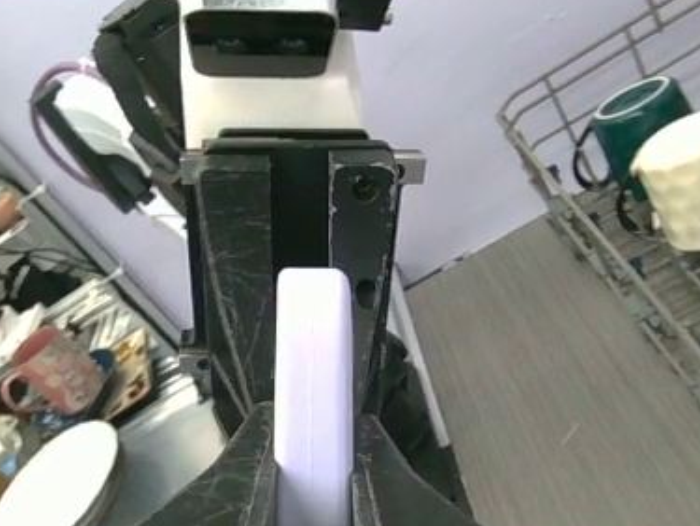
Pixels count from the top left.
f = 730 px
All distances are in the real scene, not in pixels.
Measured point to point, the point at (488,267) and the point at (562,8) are 28.8 cm apart.
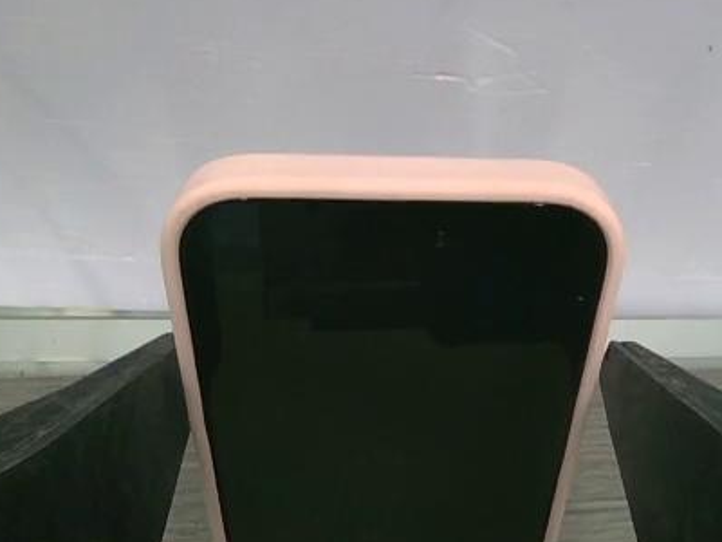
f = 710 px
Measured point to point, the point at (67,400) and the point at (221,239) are 3.3 cm apart.
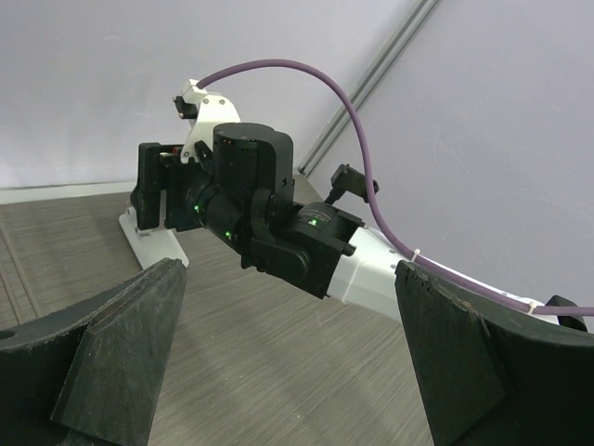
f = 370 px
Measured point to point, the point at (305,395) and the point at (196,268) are 23.8 cm apart.
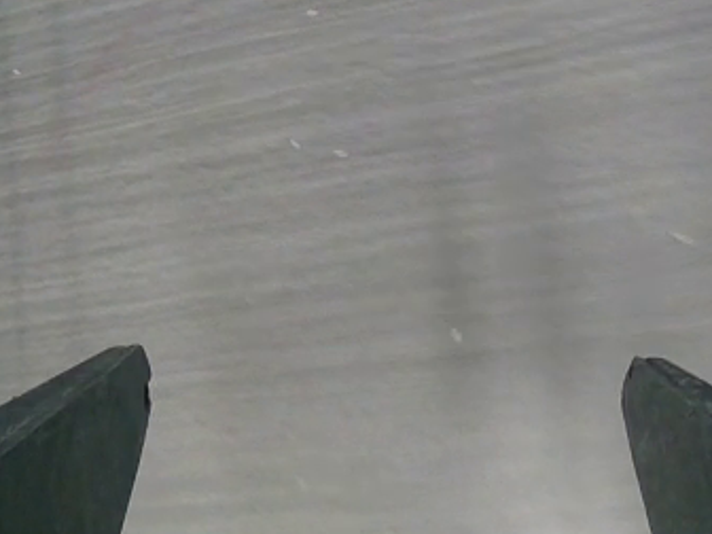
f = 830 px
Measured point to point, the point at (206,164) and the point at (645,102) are 18.9 cm apart.
